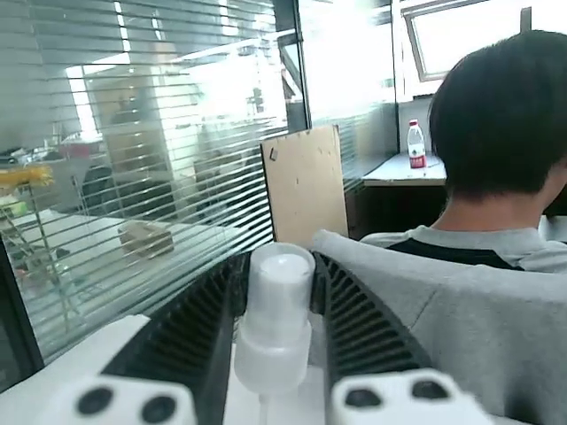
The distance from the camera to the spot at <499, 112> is 49 centimeters.
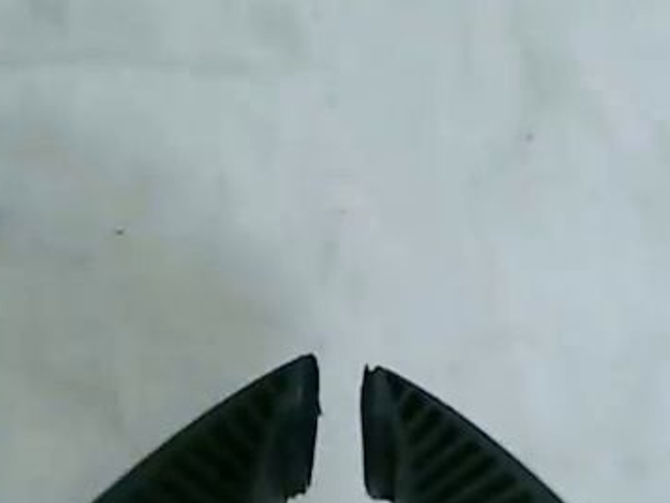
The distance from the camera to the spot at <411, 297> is 16 centimeters.
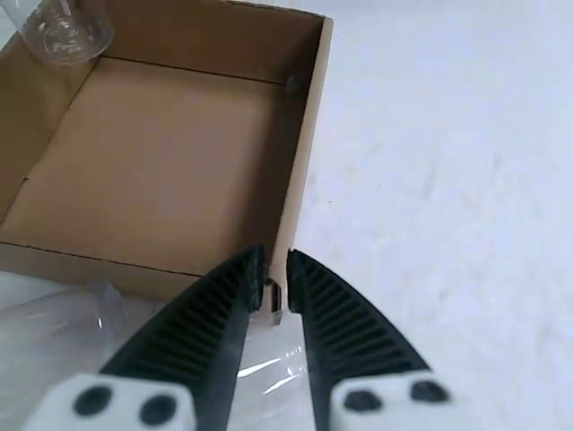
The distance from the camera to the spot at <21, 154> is 21 centimeters.
